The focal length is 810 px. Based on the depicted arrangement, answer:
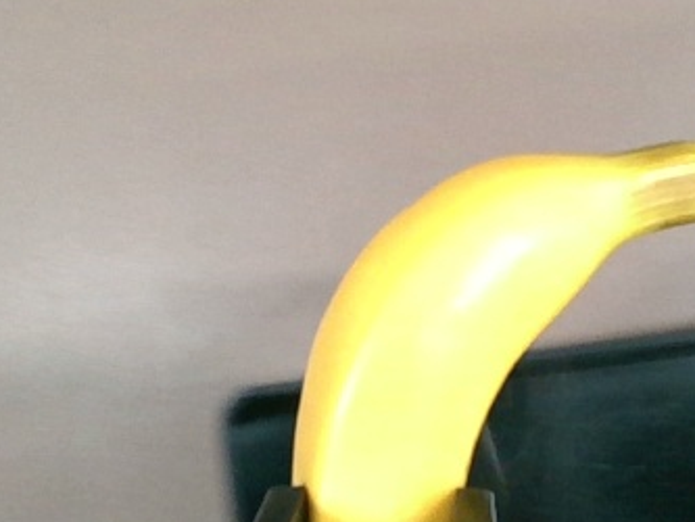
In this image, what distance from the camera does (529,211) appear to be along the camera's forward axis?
0.153 meters

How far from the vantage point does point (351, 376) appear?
152 mm

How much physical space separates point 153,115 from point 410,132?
13.3 cm

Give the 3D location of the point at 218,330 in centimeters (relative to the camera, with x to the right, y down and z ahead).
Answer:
(-6.3, 3.5, 41.0)

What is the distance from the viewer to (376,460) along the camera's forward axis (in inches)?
5.95

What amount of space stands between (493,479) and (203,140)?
221 millimetres

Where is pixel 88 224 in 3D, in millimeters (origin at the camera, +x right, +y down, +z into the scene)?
(-131, -19, 427)

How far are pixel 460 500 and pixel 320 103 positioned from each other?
288mm

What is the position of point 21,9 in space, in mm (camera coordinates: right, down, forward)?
(-171, -133, 443)

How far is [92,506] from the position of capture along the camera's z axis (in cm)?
41.4

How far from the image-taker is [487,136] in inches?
15.47

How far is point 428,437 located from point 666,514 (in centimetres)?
26.4

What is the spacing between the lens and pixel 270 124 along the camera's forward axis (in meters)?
0.413

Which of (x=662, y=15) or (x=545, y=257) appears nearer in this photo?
(x=545, y=257)

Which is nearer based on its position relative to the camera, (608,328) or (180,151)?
(608,328)

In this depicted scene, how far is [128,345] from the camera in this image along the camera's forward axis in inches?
16.44

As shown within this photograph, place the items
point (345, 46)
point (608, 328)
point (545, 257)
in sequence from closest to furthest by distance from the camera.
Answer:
1. point (545, 257)
2. point (608, 328)
3. point (345, 46)

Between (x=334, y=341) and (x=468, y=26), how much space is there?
0.920 ft

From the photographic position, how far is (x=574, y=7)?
0.390 meters

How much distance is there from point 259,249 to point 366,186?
0.061 meters

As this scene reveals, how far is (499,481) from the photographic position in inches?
14.90

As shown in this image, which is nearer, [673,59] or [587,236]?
[587,236]

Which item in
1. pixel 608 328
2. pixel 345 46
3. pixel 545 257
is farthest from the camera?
pixel 345 46
